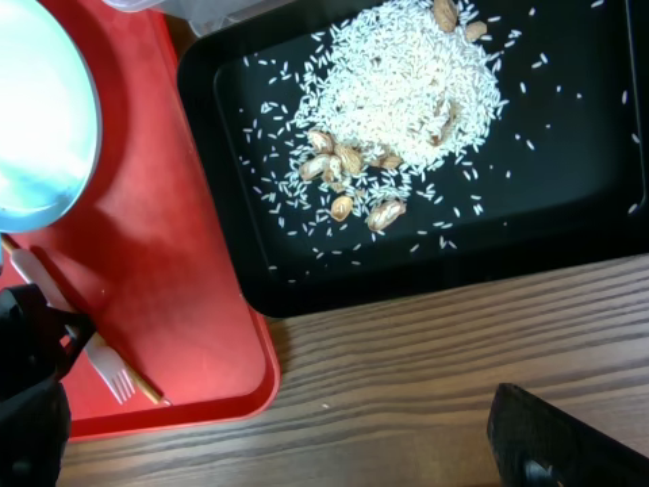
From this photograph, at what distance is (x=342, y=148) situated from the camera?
297 millimetres

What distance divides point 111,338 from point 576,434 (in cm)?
37.5

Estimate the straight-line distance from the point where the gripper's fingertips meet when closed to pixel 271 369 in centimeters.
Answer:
26.2

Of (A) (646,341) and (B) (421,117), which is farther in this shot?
(A) (646,341)

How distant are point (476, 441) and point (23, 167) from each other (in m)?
0.419

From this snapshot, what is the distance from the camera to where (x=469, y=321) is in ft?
1.067

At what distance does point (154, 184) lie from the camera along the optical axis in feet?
1.067

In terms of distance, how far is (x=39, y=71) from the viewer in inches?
12.04

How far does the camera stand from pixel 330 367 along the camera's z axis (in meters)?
0.349

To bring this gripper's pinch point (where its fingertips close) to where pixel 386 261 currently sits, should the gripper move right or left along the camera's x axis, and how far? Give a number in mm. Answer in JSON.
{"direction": "right", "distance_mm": 53}

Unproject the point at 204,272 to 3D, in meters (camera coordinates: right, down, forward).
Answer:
(-0.095, 0.023, 0.340)

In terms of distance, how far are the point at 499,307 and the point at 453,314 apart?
0.101 ft

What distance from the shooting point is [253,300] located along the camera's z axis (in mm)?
307

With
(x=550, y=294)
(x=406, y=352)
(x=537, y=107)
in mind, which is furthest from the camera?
(x=406, y=352)

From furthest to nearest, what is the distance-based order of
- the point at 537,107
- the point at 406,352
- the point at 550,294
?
the point at 406,352 → the point at 550,294 → the point at 537,107

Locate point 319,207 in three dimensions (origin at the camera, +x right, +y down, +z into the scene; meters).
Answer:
(-0.004, -0.025, 0.314)

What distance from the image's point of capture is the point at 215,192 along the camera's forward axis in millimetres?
292

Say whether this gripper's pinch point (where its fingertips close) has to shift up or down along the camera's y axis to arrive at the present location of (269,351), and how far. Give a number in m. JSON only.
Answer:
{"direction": "down", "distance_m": 0.048}

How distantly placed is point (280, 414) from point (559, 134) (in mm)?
290

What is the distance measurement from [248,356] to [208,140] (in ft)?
0.575

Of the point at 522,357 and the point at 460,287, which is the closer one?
the point at 460,287

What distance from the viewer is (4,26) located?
298 mm

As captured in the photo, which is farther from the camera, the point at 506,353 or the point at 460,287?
the point at 506,353

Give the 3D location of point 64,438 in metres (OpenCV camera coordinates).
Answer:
(-0.057, 0.043, 0.089)

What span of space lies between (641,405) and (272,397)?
0.261 m

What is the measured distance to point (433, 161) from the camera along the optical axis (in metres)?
0.295

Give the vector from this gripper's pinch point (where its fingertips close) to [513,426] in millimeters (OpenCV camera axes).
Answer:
(47, 2, -4)
